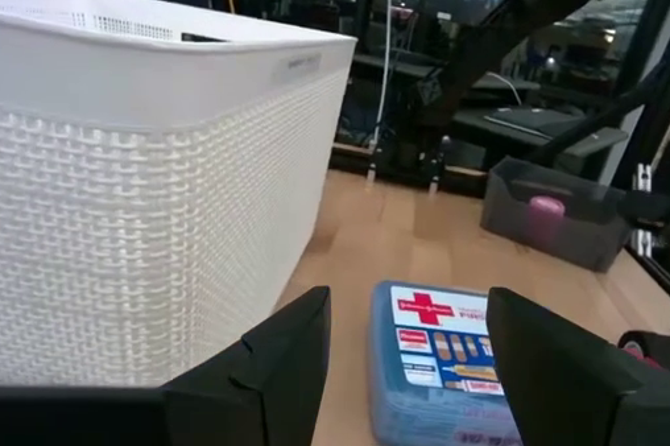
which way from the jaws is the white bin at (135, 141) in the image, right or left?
left
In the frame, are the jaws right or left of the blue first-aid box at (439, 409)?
left
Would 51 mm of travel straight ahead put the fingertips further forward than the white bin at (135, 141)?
yes
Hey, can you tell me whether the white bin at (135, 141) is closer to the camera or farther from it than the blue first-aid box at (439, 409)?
closer
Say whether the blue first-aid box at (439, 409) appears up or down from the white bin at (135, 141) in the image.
down
